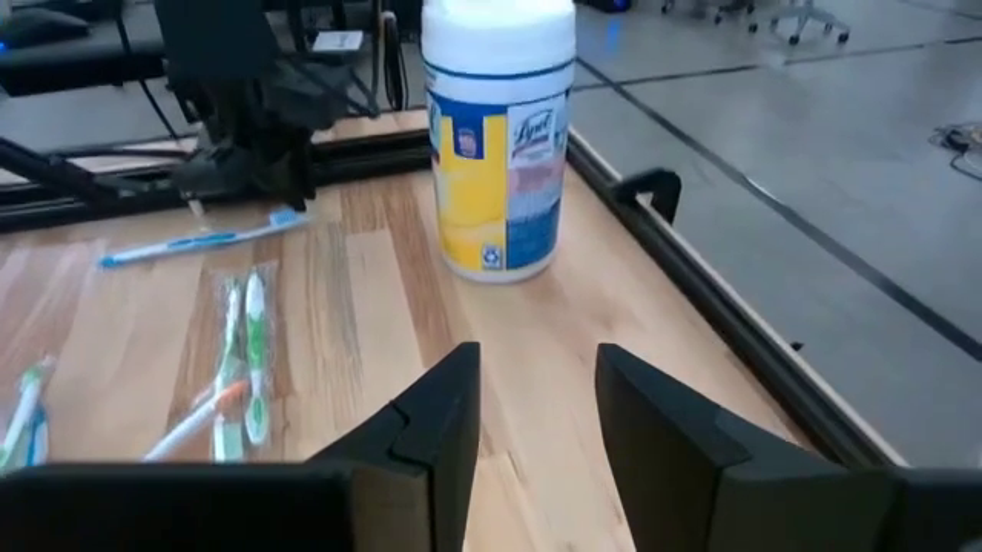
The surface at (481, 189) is 9.5 cm above the table.
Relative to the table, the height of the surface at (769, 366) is 1.5 cm.
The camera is 28.9 cm above the table.
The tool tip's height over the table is 20.3 cm.
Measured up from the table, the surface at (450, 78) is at 17.3 cm.
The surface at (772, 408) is 0.0 cm above the table.
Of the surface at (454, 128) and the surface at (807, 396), the surface at (807, 396) is lower.
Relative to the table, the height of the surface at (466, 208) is 7.6 cm.
